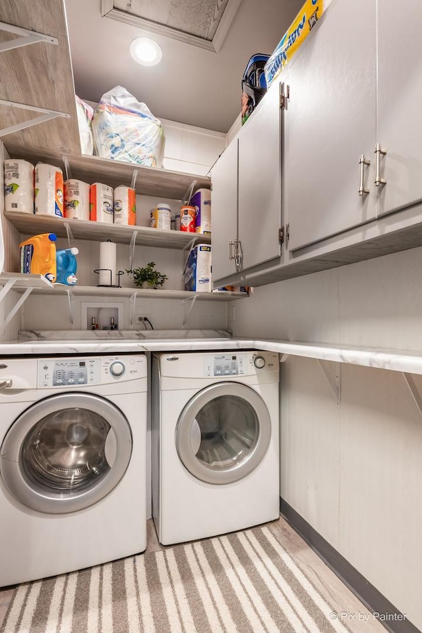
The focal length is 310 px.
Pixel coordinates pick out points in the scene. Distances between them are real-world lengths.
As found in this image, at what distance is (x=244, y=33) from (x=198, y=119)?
785 millimetres

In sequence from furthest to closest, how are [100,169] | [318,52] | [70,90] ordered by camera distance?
[100,169] > [70,90] > [318,52]

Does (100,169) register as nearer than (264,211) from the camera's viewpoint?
No

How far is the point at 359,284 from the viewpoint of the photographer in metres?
1.33

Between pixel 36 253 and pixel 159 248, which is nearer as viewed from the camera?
pixel 36 253

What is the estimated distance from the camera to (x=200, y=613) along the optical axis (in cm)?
122

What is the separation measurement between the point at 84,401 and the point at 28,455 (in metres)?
0.35

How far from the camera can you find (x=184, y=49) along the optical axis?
73.3 inches

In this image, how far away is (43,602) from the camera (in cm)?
126

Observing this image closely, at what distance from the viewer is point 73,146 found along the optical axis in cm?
177

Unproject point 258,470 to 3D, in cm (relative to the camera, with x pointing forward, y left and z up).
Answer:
(171, -26, -84)

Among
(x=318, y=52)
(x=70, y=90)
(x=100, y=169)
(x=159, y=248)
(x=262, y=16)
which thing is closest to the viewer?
(x=318, y=52)

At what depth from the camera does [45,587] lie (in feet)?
4.41

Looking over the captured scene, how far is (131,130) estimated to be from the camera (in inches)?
79.0

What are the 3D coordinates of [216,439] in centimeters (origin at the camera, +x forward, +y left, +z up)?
(176, -3, -70)

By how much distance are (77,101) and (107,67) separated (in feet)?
1.26

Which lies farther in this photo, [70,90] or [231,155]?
[231,155]

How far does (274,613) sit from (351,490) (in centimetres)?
55

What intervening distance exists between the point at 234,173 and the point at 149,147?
65 centimetres

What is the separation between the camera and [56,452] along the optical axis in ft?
4.99

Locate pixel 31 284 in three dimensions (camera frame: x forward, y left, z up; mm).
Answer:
(1620, 929, 168)

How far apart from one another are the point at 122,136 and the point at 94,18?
56 centimetres

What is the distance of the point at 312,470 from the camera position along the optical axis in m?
1.58
